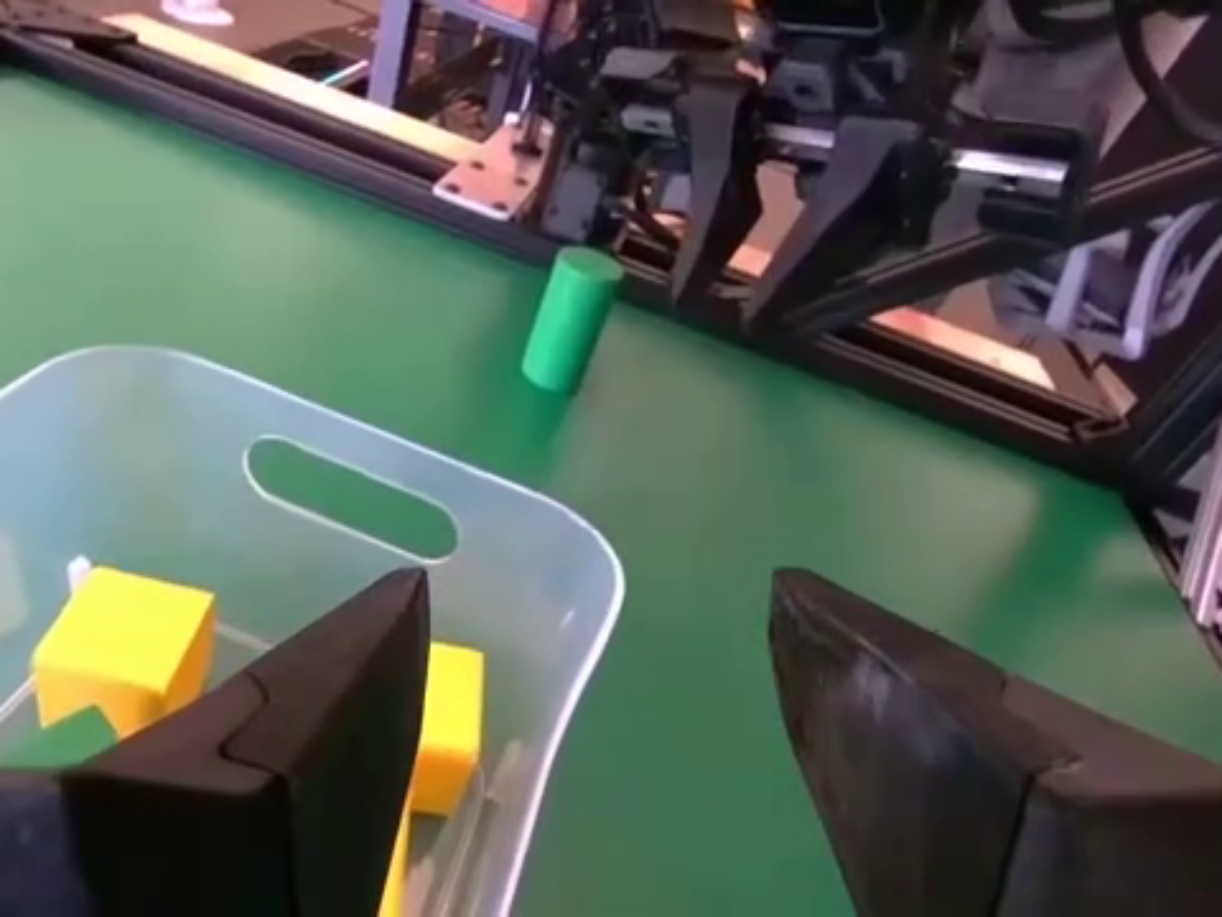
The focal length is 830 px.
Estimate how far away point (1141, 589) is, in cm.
40.1
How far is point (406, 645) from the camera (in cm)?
8.9
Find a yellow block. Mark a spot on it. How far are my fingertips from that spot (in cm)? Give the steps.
Where the fingertips would meet: at (608, 610), depth: about 11.0 cm
Yellow block: at (451, 734), depth: about 19.1 cm
Ahead = object depth - fingertip depth = 19.1 - 11.0 = 8.1 cm
Right of the fingertips: about -2.9 cm
Down from the fingertips: about 4.3 cm
Total distance = sqrt(ahead^2 + right^2 + down^2) = sqrt(8.1^2 + (-2.9)^2 + 4.3^2) = 9.6 cm
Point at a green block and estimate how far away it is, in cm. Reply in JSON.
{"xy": [82, 734], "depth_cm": 16.5}
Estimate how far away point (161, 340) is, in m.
0.332
